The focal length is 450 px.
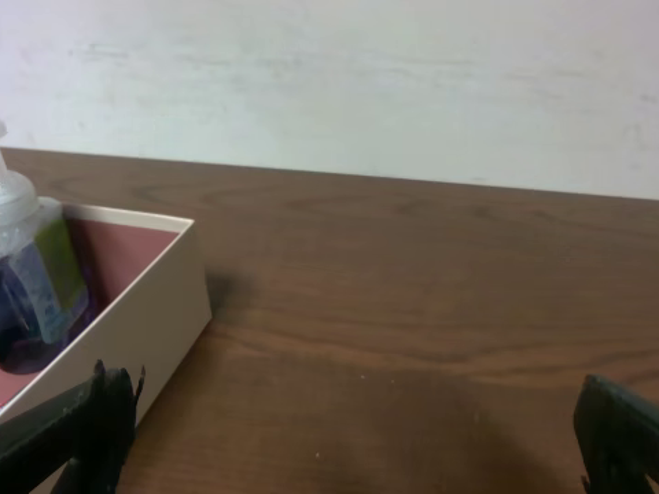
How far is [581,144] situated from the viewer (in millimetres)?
538

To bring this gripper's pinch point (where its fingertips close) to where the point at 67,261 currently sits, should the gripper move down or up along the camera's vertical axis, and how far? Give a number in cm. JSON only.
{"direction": "up", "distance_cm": 2.4}

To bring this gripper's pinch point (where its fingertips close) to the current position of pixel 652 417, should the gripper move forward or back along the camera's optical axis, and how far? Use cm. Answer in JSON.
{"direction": "back", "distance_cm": 2.4}

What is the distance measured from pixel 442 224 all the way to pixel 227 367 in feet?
0.954

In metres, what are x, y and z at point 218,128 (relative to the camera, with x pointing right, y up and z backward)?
(-0.150, 0.162, -0.616)

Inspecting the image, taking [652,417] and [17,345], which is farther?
[17,345]

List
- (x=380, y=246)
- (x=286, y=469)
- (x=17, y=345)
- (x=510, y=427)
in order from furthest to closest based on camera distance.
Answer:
(x=380, y=246) → (x=17, y=345) → (x=510, y=427) → (x=286, y=469)

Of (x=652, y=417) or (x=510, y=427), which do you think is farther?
(x=510, y=427)

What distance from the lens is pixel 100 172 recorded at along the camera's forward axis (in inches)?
24.05

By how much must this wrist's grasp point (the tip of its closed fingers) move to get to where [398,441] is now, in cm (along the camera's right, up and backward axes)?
(3.8, -8.6, -17.8)

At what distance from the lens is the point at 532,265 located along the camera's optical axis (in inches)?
17.11

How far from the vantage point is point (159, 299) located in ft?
0.932

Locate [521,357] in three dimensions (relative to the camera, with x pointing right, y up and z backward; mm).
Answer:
(146, -84, -331)

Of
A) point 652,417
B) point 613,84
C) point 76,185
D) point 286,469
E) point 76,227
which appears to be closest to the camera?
point 652,417

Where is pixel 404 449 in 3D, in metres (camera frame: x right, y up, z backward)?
(0.046, -0.123, -0.268)

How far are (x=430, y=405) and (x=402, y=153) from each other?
374 mm

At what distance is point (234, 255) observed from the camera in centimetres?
44.6

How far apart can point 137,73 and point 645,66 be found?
24.44 inches

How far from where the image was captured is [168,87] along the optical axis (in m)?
0.599

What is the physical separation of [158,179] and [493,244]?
1.405 feet

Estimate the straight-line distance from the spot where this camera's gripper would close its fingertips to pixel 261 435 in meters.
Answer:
0.205

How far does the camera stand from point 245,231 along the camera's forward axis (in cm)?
48.6

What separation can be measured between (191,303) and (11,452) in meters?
0.267

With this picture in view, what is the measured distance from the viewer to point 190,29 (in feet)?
1.817

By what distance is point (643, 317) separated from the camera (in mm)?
366

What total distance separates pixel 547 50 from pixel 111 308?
0.510 m

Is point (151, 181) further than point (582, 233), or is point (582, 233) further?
point (151, 181)
